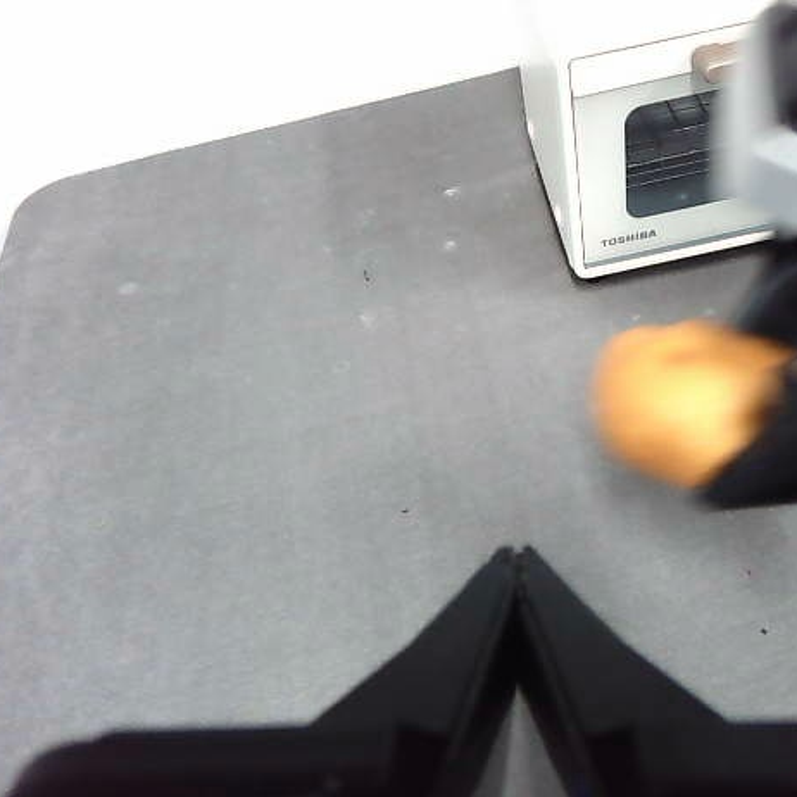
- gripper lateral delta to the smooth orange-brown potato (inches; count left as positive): -2.7
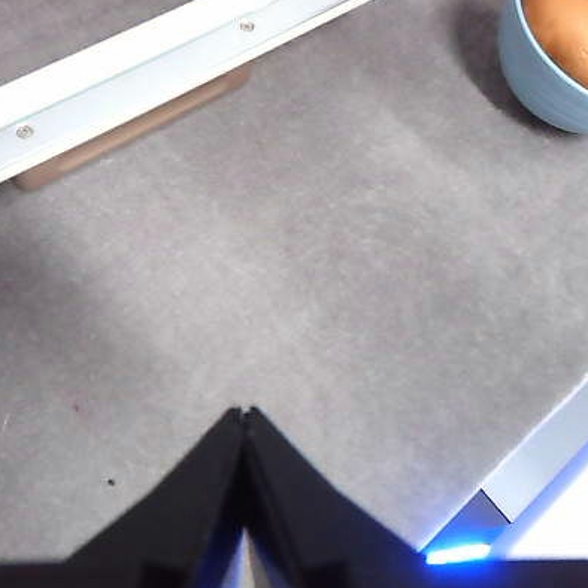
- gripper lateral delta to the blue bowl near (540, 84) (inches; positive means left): -6.3
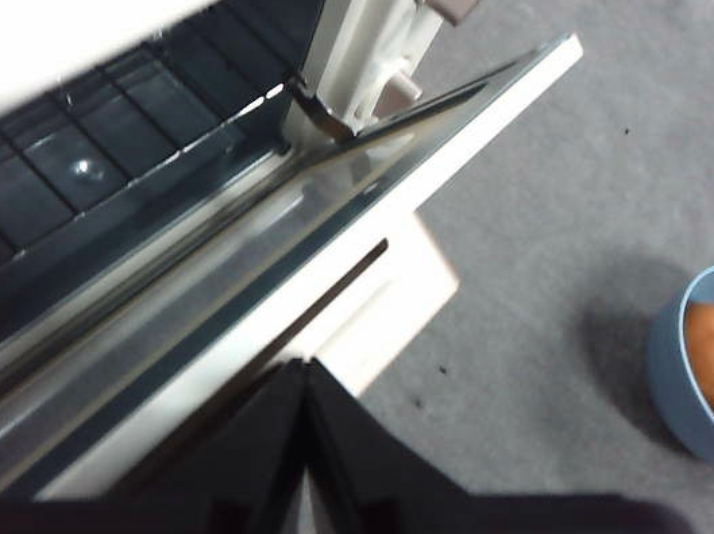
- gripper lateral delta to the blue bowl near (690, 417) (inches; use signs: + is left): -7.8
